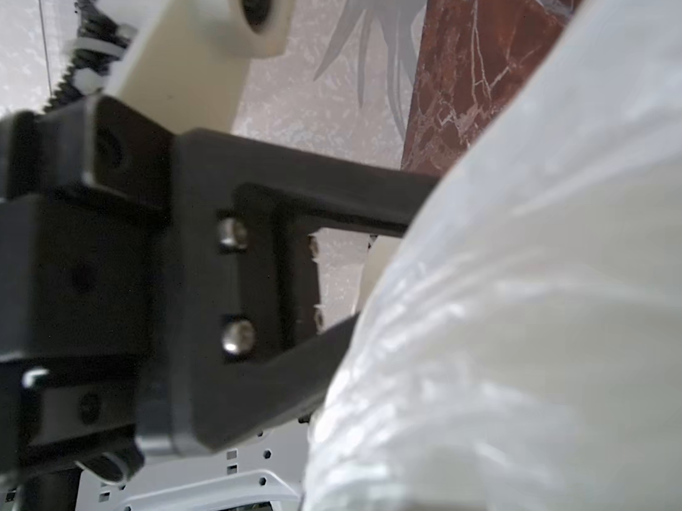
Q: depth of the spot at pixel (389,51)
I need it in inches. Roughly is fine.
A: It's 21 in away.
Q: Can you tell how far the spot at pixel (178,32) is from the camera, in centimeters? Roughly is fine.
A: 11 cm from the camera.
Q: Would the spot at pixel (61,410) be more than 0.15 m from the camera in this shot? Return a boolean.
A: False
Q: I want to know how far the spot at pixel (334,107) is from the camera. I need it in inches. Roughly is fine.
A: Estimated at 22 in.
